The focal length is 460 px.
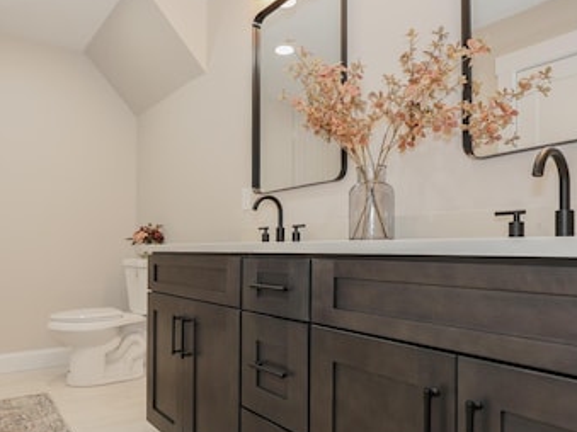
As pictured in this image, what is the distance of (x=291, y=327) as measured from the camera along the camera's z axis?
1215 millimetres

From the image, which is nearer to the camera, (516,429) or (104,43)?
(516,429)

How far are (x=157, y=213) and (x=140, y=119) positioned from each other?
2.74 ft

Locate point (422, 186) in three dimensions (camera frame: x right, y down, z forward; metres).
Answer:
(0.43, -0.09, 1.57)

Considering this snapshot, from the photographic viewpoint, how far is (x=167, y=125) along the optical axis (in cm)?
317

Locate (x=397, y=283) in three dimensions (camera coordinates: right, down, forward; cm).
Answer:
(22, 14, 98)

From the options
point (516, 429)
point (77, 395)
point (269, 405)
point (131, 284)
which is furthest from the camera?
point (131, 284)

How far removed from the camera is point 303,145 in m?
2.04

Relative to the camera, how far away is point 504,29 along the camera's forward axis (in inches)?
55.6

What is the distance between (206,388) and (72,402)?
4.46ft

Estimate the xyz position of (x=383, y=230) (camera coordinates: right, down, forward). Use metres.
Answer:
(0.28, 0.05, 1.43)

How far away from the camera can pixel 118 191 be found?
3.54 metres

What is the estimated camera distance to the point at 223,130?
102 inches

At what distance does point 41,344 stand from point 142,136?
5.70 feet

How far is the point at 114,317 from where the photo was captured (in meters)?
2.87

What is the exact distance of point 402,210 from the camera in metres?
1.62

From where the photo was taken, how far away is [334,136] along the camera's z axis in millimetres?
1485

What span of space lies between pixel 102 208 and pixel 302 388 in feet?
9.13

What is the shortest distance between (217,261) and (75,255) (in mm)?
2242

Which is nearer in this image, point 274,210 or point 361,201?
point 361,201

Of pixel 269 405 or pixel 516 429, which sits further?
pixel 269 405

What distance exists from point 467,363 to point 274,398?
0.60m

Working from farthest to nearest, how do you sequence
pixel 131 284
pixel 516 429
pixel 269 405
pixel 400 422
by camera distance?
pixel 131 284
pixel 269 405
pixel 400 422
pixel 516 429
